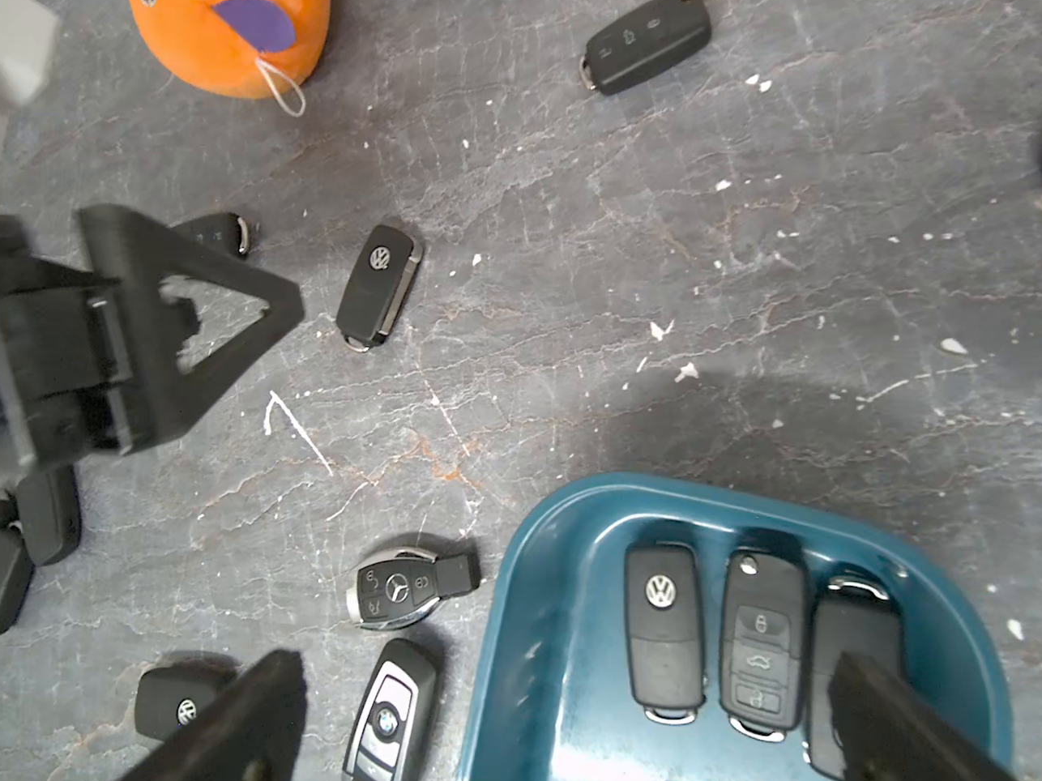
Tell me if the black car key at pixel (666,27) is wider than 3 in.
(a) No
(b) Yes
a

